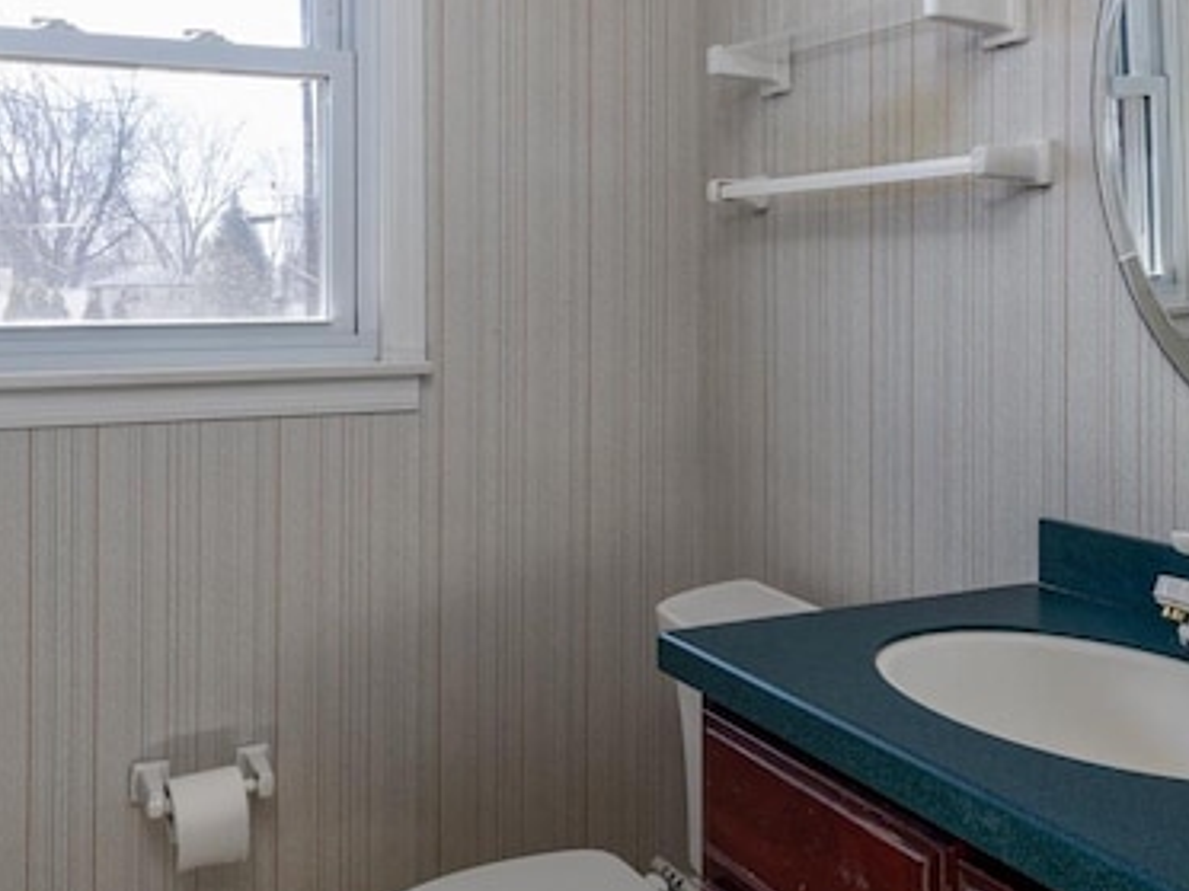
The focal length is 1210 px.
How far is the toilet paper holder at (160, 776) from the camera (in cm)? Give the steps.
Opposite edges: (129, 795), (273, 770)
Real size ≈ 22.9 cm
Size in the image = √((273 − 129)² + (795 − 770)²) = 146 px
Depth = focal length × real size / size in the image = 1210 × 22.9 / 146 = 189.8 cm
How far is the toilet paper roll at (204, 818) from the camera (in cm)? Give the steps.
Opposite edges: (209, 769), (209, 867)
Real size ≈ 14.7 cm
Size in the image = 867 − 769 = 98 px
Depth = focal length × real size / size in the image = 1210 × 14.7 / 98 = 181.5 cm
